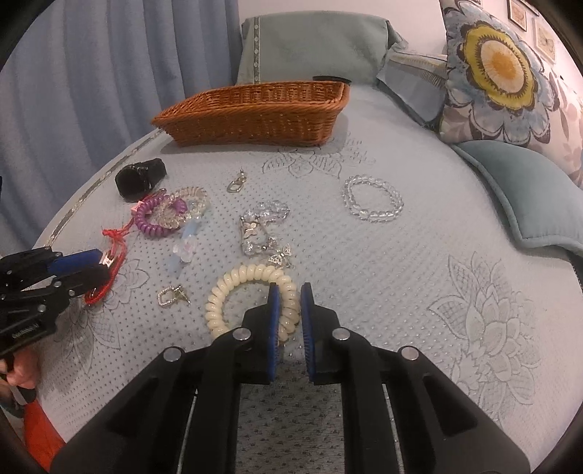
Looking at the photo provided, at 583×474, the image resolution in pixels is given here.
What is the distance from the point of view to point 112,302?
130 millimetres

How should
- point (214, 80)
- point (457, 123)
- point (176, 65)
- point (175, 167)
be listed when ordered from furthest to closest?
point (214, 80) → point (176, 65) → point (457, 123) → point (175, 167)

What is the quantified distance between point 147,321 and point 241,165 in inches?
7.34

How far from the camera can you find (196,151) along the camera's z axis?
11.31 inches

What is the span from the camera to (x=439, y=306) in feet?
0.393

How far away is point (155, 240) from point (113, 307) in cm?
6.9

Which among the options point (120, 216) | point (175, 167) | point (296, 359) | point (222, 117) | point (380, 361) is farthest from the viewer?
point (175, 167)

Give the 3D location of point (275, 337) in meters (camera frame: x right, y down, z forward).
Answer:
(-0.006, 0.038, 0.080)

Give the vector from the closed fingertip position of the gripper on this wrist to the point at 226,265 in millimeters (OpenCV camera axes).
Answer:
(-45, -17, 19)

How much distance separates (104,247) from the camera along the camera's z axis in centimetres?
16.9

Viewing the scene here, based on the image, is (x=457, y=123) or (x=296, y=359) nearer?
(x=296, y=359)

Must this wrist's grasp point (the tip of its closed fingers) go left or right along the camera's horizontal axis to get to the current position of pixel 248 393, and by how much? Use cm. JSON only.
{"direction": "left", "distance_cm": 2.3}

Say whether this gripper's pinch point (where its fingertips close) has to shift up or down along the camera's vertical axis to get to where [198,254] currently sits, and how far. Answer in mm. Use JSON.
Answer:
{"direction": "up", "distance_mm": 23}

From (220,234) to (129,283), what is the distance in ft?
0.284

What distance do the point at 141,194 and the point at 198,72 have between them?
2.797ft

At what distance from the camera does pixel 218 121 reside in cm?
24.7

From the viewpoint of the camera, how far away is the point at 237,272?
0.451 feet

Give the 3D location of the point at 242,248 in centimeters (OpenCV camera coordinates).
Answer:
(-3.5, 0.8, 15.8)

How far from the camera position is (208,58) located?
0.770m

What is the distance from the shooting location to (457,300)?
12.2 centimetres

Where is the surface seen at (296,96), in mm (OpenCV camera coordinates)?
(11, -250, 344)

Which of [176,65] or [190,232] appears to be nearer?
[190,232]

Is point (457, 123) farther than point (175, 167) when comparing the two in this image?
Yes

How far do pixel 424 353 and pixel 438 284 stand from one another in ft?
0.173

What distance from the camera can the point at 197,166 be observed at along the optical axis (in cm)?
25.3

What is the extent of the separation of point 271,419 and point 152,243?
0.162 meters

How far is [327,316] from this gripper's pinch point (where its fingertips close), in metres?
0.039
